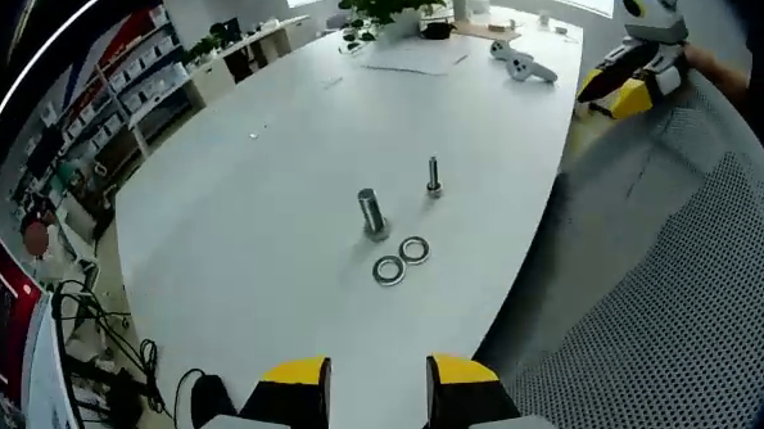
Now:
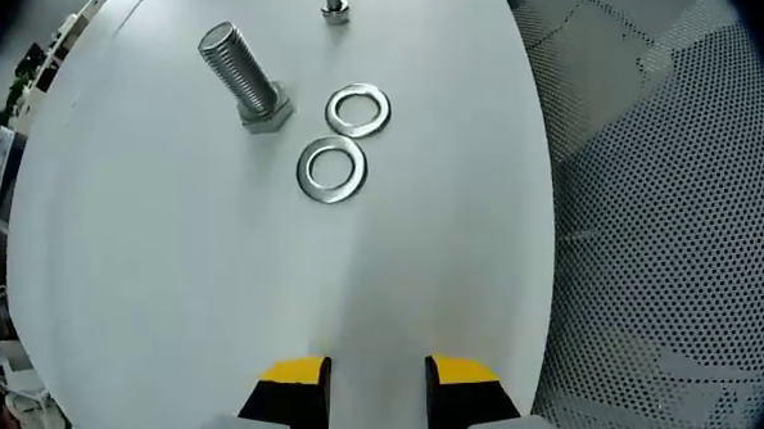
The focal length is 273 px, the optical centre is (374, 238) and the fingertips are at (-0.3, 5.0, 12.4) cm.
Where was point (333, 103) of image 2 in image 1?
[406, 242]
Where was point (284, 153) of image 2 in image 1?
[373, 255]
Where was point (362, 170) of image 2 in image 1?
[402, 277]
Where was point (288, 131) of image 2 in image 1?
[380, 245]
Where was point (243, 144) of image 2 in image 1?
[357, 240]
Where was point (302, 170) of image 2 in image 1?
[377, 266]
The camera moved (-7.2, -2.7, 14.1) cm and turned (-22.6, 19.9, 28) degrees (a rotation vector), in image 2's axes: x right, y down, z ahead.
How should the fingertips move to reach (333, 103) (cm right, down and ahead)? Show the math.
In image 1: (406, 242)
Lens distortion: too large to triangulate
Depth ≈ 13.9 cm
Right of the camera ≈ -2.3 cm
Down from the camera ≈ -7.6 cm
Offset = (right, down, depth) - fingertips = (-2.3, -7.6, 13.9) - (-0.3, 5.0, 12.4) = (-2.0, -12.6, 1.5) cm
Between the fingers? no
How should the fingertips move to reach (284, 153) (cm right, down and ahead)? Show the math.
In image 1: (373, 255)
Lens distortion: too large to triangulate
Depth ≈ 13.8 cm
Right of the camera ≈ -4.9 cm
Down from the camera ≈ -4.6 cm
Offset = (right, down, depth) - fingertips = (-4.9, -4.6, 13.8) - (-0.3, 5.0, 12.4) = (-4.6, -9.6, 1.4) cm
Between the fingers? no
